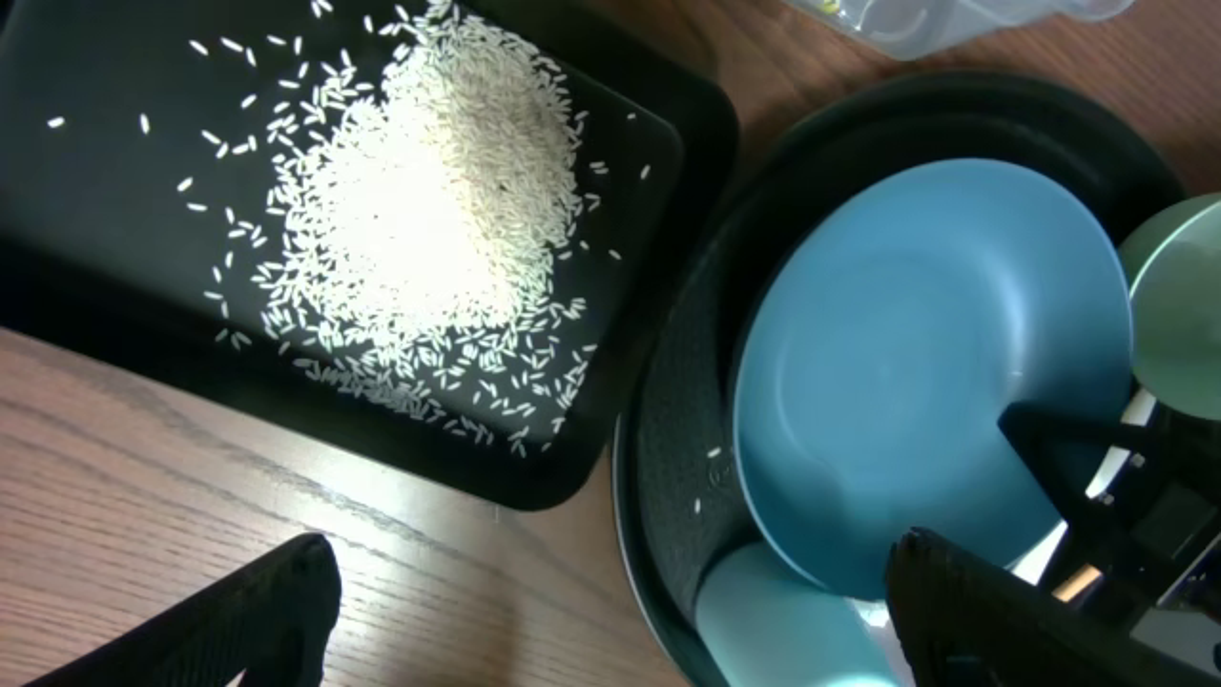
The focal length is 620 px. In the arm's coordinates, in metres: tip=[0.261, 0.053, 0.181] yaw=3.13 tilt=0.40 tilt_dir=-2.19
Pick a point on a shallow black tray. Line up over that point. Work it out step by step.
Shallow black tray: pixel (107, 250)
Where the gripper would land: (512, 365)
Error right in the picture ≈ -0.155 m
Error up in the picture ≈ 0.049 m
Picture right, in the arm's axes = (cos(yaw), sin(yaw)) = (cos(3.13), sin(3.13)) = (-1.000, 0.012)
Picture up, in the arm's axes = (-sin(yaw), cos(yaw)) = (-0.012, -1.000)
Move = error right × picture right + error up × picture up = -0.155 × (-1.000, 0.012) + 0.049 × (-0.012, -1.000) = (0.154, -0.051) m
New position = tip + move = (0.261, 0.053) + (0.154, -0.051) = (0.415, 0.002) m
Length of the move = √(0.154² + (-0.051)²) = 0.162 m
Lined up before the move (within 0.02 m)? 0.162 ≥ 0.02, so no
